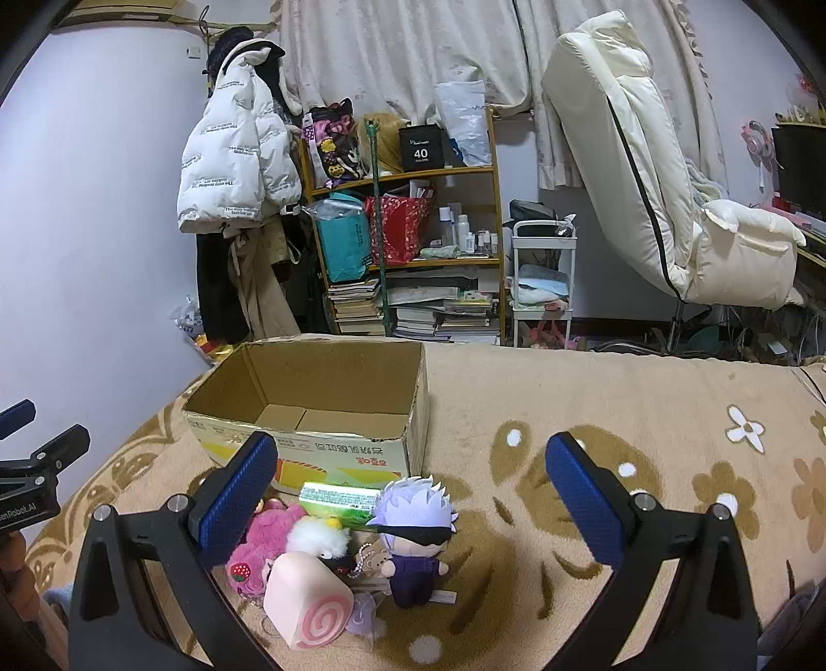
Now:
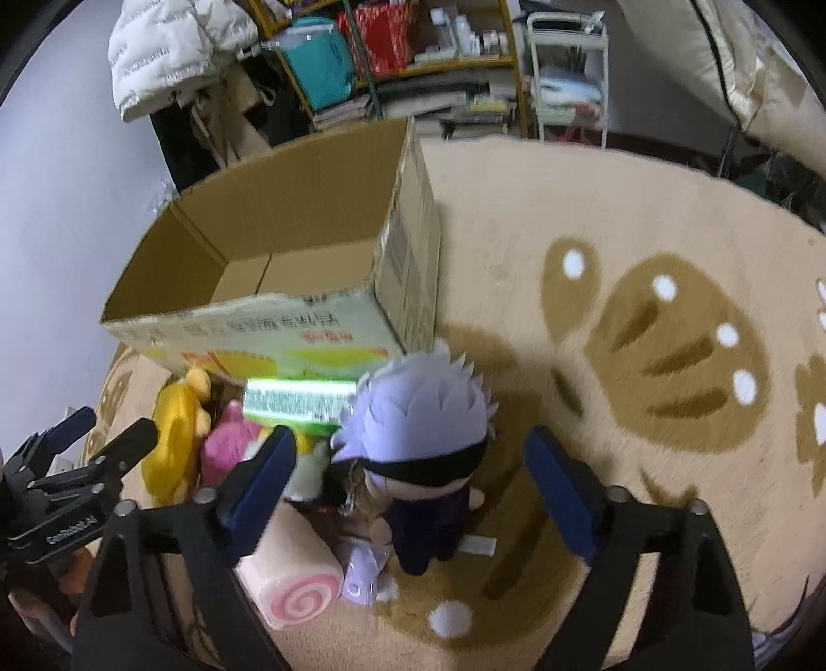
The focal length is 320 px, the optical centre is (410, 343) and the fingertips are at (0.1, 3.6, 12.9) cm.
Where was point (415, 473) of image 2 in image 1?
[412, 535]
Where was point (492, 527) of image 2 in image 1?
[455, 585]
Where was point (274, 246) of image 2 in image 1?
[310, 404]
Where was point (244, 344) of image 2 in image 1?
[317, 457]
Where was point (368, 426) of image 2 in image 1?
[388, 508]
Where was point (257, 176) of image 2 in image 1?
[315, 355]
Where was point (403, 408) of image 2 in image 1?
[408, 500]
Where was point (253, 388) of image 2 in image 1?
[309, 487]
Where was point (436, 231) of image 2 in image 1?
[427, 414]
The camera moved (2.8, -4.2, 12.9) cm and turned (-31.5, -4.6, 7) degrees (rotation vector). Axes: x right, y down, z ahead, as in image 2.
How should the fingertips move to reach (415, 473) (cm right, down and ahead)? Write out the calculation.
In image 1: (412, 535)
Lens distortion: too large to triangulate
Estimated depth ≈ 12.7 cm
Right of the camera ≈ 0.2 cm
Down from the camera ≈ 5.5 cm
From the fingertips = (right, down, depth) − fingertips = (0.2, 5.5, 12.7) − (0.1, 3.6, 12.9) = (0.1, 1.9, -0.2) cm
Between the fingers? maybe
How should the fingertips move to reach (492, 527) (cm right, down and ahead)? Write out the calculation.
In image 1: (455, 585)
Lens distortion: too large to triangulate
Estimated depth ≈ 14.9 cm
Right of the camera ≈ 4.5 cm
Down from the camera ≈ 10.0 cm
From the fingertips = (right, down, depth) − fingertips = (4.5, 10.0, 14.9) − (0.1, 3.6, 12.9) = (4.4, 6.4, 2.0) cm
Between the fingers? no
